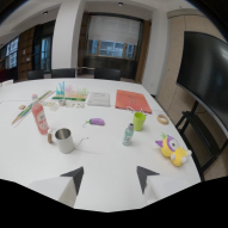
I wonder if the orange folder at [133, 101] is further away from the camera than the point at [95, 105]. Yep
closer to camera: the green cup at [139, 121] or the table at [111, 158]? table
In this image, which is closer: the point at [186, 64] or the white booklet at [99, 98]? white booklet at [99, 98]
What's the distance from my viewpoint to the yellow plush toy at [172, 149] (millimeters)? Just the number. 415
what depth is the pink bottle at [40, 118] at
In millimeters, please. Just the number. 407
From the camera's point of view, which is nearer: the point at [185, 78] or the point at [174, 68]? point at [185, 78]
Give the depth of the point at [74, 123] relative to the camera. In millimeters, please. Just the number. 580
